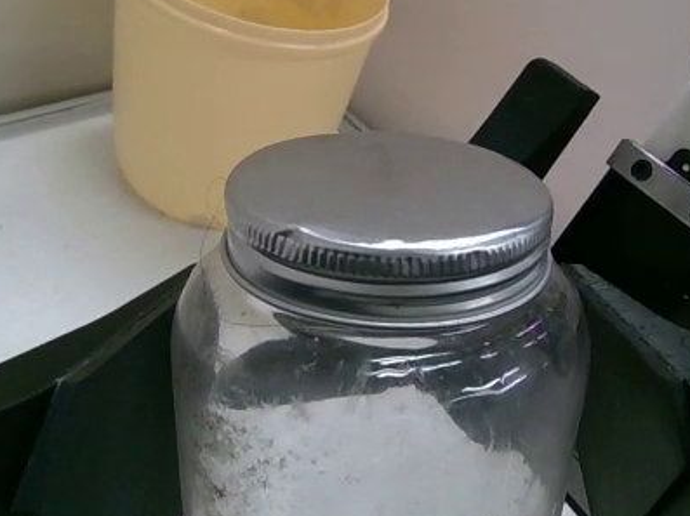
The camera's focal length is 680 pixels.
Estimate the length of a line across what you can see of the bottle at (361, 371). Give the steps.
Real span ≈ 6.8 cm
Endpoints: (174, 371), (584, 371)
Span in pixels = 584 - 174 = 410 px
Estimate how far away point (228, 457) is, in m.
0.10
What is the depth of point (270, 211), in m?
0.10
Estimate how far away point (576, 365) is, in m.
0.11
